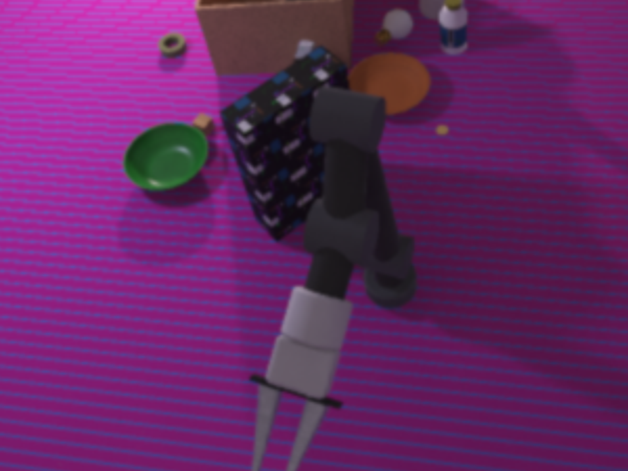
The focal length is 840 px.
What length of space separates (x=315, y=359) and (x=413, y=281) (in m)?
0.396

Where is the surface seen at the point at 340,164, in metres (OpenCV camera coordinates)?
(0.028, -0.075, 0.884)

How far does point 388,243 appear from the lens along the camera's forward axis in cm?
114.1

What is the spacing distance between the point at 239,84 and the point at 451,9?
1.375 feet

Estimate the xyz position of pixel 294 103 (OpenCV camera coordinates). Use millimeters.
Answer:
(-28, -186, 1173)

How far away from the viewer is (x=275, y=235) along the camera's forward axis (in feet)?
4.451

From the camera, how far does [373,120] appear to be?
2.839 ft

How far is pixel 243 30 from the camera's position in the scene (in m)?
1.496

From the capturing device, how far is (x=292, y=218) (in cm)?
135.7

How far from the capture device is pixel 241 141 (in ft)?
3.838

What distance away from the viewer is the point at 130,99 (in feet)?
5.240

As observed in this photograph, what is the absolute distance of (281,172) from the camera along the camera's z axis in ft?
4.130

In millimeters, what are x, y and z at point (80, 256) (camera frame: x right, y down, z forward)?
(-384, 33, 1413)

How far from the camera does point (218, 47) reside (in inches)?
60.44
